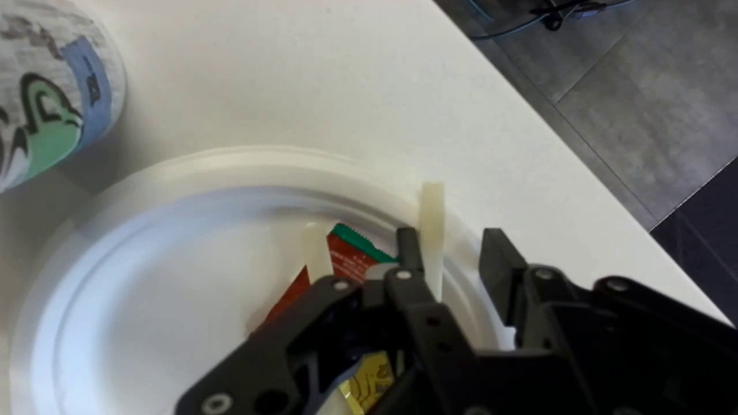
In this picture, how far from the camera is pixel (101, 313)?

0.184m

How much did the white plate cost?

The photo can't tell us what the plate cost.

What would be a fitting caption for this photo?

Black gripper over a plate with small packets

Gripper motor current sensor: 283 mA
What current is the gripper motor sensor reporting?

The gripper motor current sensor reads 283 mA.

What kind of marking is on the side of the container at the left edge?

A green cartoon-like design with dark outlines

